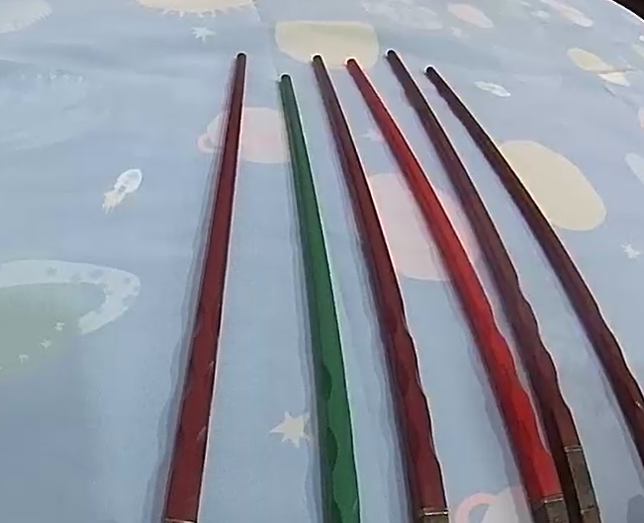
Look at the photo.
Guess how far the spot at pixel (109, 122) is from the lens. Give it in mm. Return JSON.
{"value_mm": 209}

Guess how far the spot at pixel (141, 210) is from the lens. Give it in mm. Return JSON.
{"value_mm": 182}

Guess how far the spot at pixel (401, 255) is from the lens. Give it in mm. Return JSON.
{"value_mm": 193}

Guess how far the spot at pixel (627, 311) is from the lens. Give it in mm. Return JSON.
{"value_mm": 208}

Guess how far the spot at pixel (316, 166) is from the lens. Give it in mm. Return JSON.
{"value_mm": 214}

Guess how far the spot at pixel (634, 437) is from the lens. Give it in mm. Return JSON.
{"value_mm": 170}

